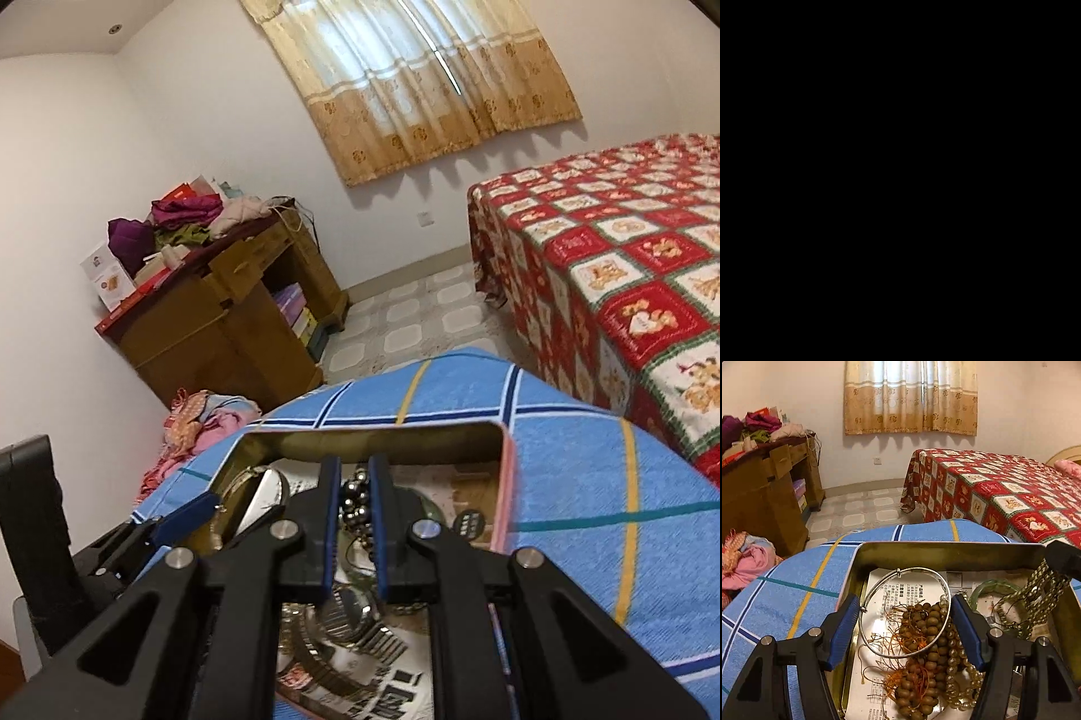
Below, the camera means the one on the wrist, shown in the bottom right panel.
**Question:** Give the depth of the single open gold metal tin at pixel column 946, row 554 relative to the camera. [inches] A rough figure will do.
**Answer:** 6 in.

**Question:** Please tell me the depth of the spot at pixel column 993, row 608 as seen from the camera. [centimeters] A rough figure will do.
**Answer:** 14 cm.

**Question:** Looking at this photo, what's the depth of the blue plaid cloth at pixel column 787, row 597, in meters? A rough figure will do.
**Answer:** 0.15 m.

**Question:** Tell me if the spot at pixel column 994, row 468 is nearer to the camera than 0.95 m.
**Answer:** Yes.

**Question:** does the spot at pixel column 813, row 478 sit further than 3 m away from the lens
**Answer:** No.

